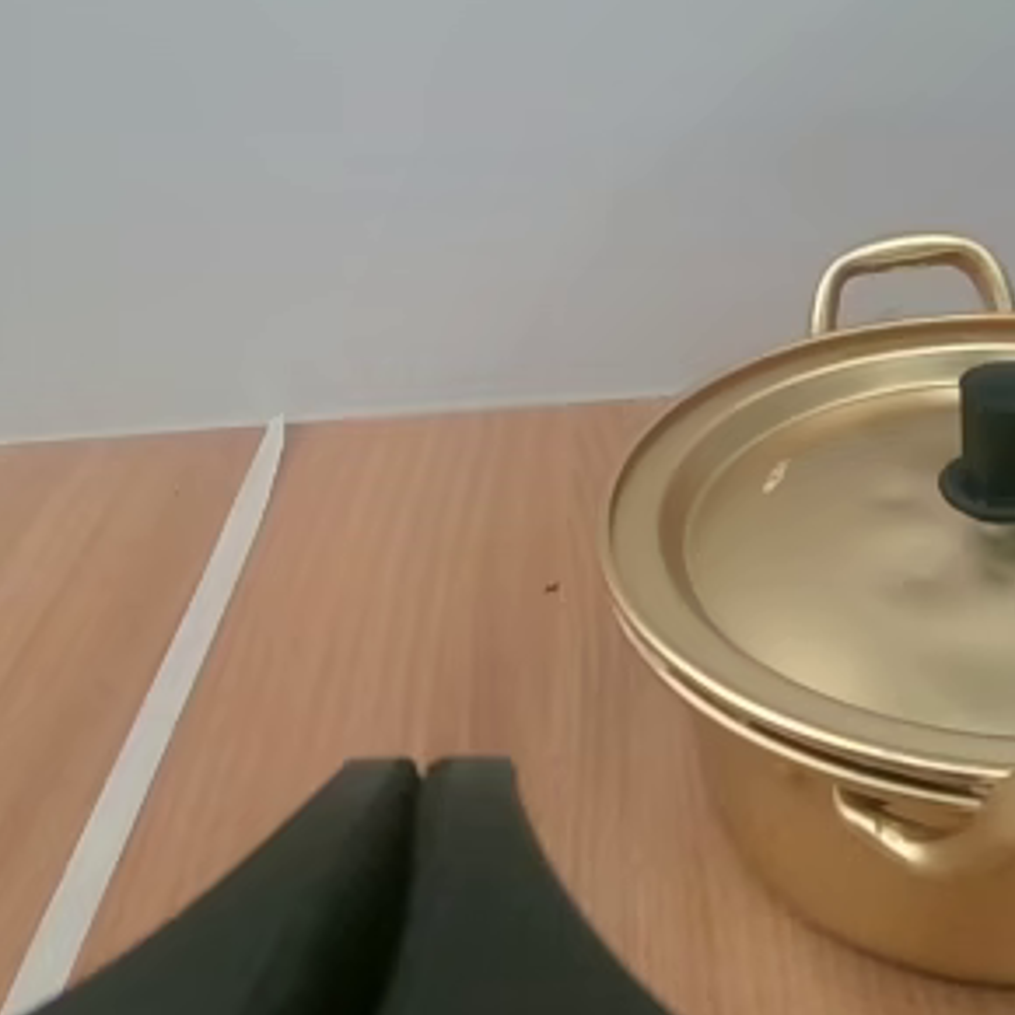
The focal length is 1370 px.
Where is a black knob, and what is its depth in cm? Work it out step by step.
Pixel: (1006, 481)
Edges: (1011, 362), (1011, 519)
Size in pixels = 519 - 362 = 157 px
Physical size ≈ 3.1 cm
Distance = focal length * physical size / size in pixels = 1370 * 3.1 / 157 = 27.1 cm
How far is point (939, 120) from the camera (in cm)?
44.3
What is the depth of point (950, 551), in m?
0.27
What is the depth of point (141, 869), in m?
0.32
